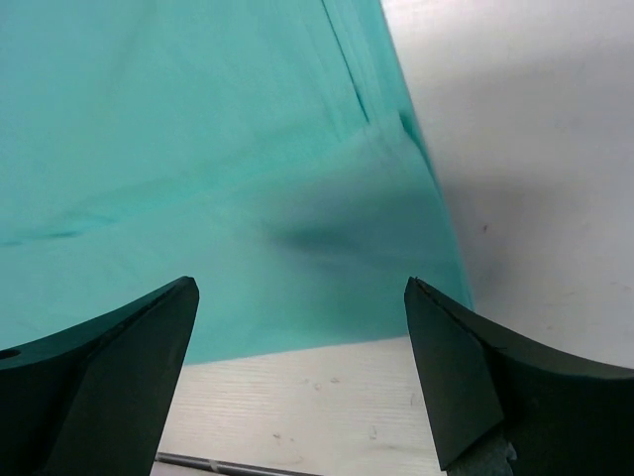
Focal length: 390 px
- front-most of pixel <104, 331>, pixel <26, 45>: pixel <104, 331>
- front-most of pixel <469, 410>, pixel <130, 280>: pixel <469, 410>
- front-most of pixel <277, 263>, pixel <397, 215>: pixel <397, 215>
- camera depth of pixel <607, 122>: 0.148 meters
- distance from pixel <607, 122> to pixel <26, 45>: 0.274 meters
